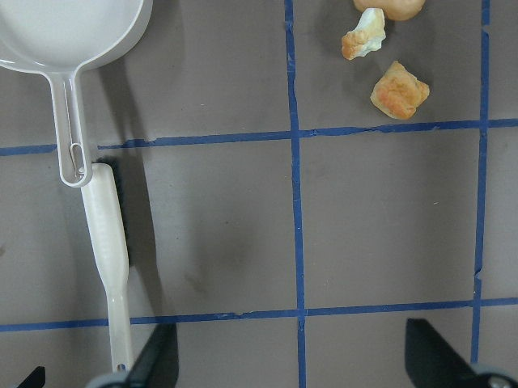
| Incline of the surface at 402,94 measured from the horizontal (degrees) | 5 |
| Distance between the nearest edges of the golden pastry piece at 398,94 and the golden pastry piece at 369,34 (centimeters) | 2.7 |
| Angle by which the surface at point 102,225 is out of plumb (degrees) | 87 |
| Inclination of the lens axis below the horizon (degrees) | 81 |
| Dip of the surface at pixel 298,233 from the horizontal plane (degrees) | 0 |
